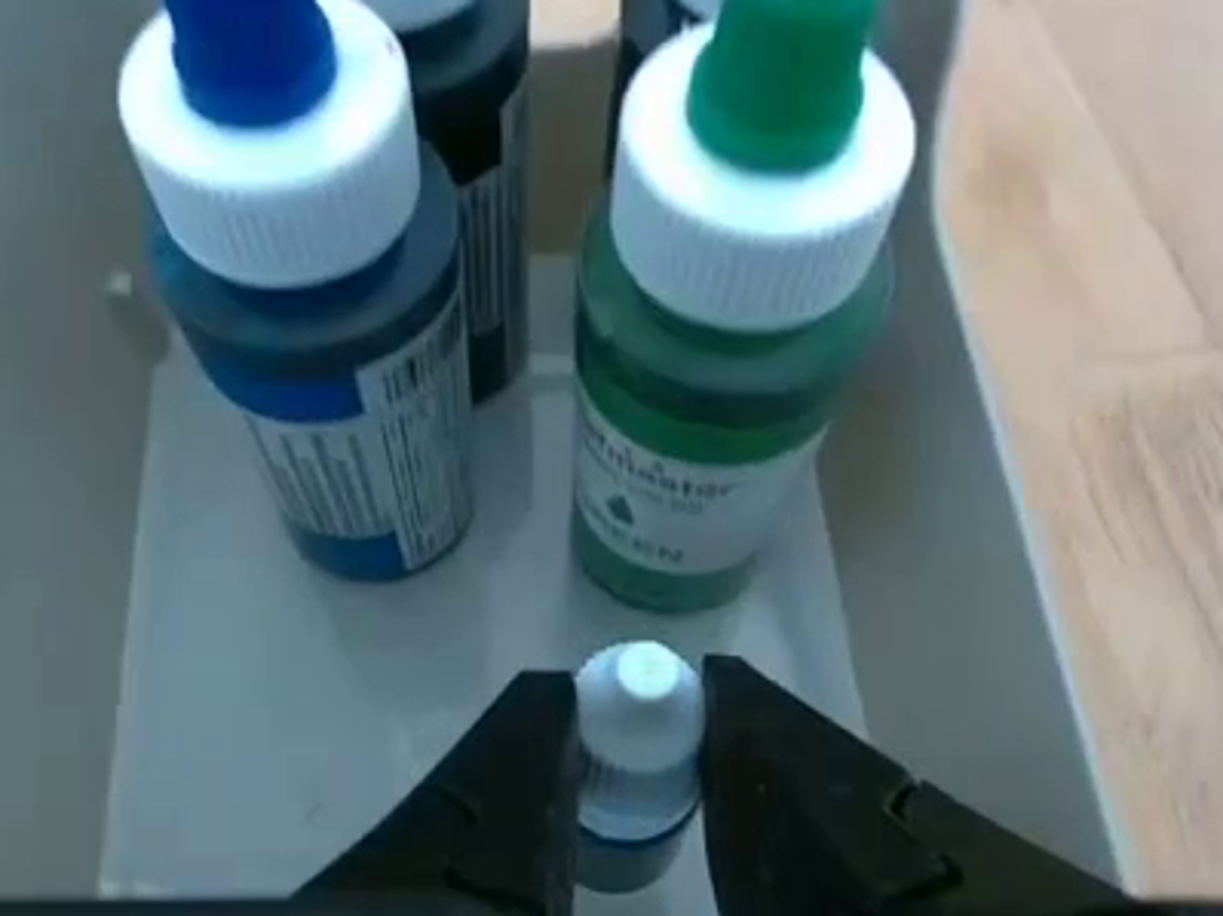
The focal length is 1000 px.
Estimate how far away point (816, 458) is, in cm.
18.1
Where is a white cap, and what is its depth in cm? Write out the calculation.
Pixel: (283, 200)
Edges: (143, 169), (411, 116)
Size in pixels = √((411 − 143)² + (169 − 116)²) = 273 px
Actual size ≈ 2.4 cm
Distance = focal length × actual size / size in pixels = 1000 × 2.4 / 273 = 8.8 cm
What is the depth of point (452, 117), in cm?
12.3
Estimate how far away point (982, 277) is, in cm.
20.5
